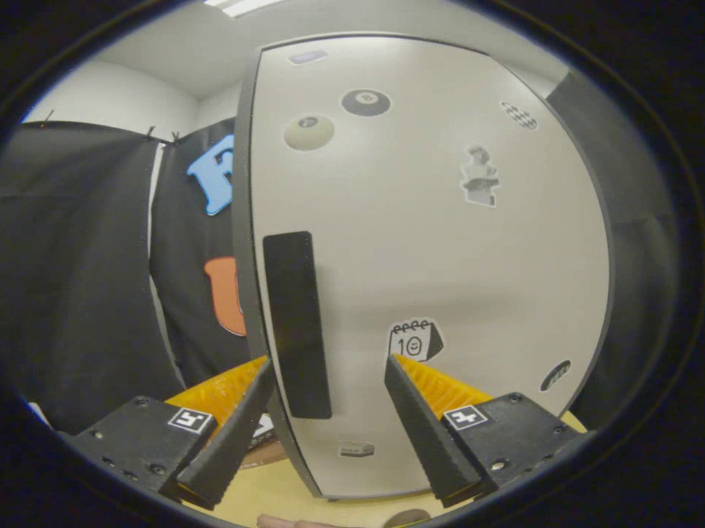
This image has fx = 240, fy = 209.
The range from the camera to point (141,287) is 0.545m.
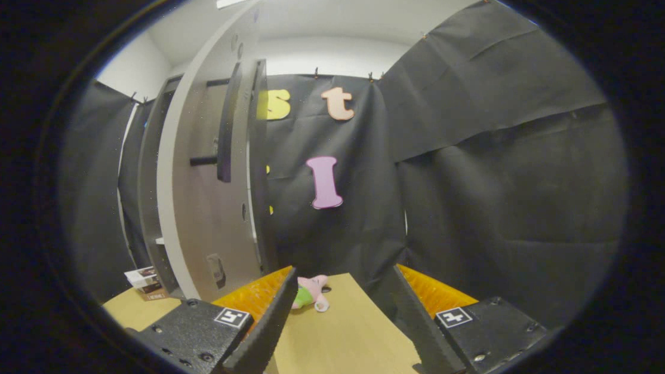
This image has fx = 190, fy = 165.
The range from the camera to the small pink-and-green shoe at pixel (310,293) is 0.603m.
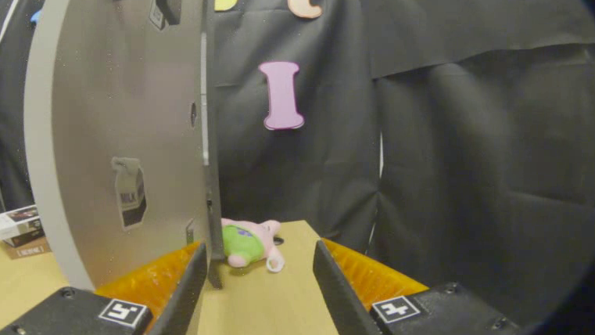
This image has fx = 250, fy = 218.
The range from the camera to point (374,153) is 1.070m.
